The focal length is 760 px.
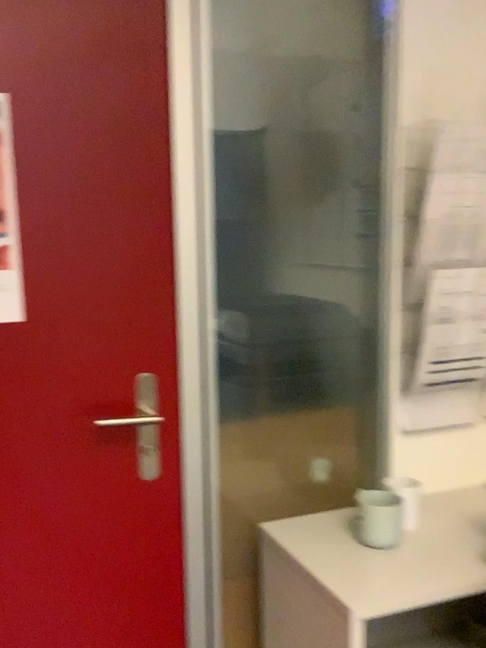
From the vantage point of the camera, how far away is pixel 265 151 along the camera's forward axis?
1788 mm

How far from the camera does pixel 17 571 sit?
1532 millimetres

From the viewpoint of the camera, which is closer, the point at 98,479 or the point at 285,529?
the point at 98,479

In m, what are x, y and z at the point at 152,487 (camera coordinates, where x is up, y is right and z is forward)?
(-0.35, -0.20, 1.62)

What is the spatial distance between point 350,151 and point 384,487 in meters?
0.81

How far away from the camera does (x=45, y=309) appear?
150 centimetres

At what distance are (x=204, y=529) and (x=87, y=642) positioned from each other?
343 millimetres

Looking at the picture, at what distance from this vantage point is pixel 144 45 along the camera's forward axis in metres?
1.51

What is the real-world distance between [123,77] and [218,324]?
592mm

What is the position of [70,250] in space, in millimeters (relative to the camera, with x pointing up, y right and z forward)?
(146, -341, 1501)

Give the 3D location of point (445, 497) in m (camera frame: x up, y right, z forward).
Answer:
(-0.42, 0.48, 1.80)

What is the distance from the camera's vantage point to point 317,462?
1.92 meters

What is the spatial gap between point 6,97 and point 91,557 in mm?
939

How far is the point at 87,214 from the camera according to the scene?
1506mm

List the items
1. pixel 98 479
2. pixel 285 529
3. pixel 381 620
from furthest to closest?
1. pixel 381 620
2. pixel 285 529
3. pixel 98 479

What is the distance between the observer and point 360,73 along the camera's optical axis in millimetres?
1800

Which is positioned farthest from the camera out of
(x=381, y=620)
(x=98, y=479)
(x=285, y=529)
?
(x=381, y=620)

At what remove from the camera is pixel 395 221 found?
1.77 m

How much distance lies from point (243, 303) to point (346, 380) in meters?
0.37

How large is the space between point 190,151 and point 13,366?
22.2 inches

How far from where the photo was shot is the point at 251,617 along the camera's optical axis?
1891 mm

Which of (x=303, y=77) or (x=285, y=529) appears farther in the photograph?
(x=303, y=77)
